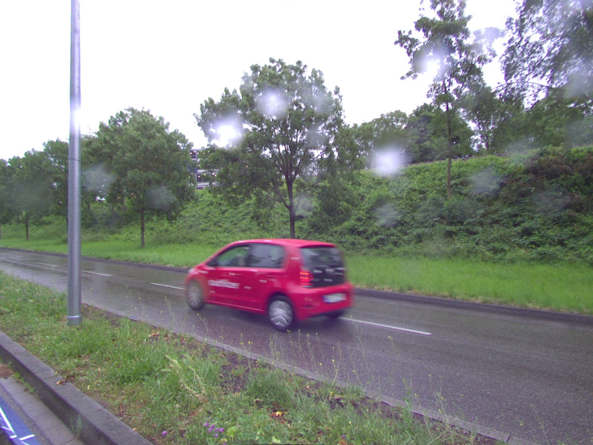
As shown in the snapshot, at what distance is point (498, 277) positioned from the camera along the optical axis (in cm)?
1057

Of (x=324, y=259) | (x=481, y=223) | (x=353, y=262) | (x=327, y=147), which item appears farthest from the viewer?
(x=481, y=223)

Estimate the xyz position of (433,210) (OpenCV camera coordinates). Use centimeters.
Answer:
(731, -65, 1996)

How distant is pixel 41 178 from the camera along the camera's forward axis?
1408 inches

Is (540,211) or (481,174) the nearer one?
(540,211)

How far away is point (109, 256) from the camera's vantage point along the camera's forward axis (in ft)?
70.7

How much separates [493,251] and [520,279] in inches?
197

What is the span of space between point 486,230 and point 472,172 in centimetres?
613

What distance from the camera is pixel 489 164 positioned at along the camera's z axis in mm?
21537

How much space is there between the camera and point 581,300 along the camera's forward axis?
7.80 metres

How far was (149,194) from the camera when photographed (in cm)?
2439

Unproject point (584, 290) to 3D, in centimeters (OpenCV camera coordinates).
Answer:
(698, 160, 910)

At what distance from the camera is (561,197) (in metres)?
16.9

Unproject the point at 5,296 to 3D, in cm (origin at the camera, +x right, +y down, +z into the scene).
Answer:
(-491, 122, 616)

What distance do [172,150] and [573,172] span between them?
958 inches

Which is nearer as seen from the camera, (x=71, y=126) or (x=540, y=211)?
(x=71, y=126)

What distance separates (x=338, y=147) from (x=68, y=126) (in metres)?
12.4

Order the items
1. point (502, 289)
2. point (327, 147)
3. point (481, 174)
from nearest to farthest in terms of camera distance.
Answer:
point (502, 289) → point (327, 147) → point (481, 174)

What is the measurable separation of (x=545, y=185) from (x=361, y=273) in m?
16.9

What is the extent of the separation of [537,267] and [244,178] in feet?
36.0

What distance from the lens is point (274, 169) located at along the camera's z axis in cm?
1448

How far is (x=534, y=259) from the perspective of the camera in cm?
1341

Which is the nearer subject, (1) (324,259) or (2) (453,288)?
(1) (324,259)
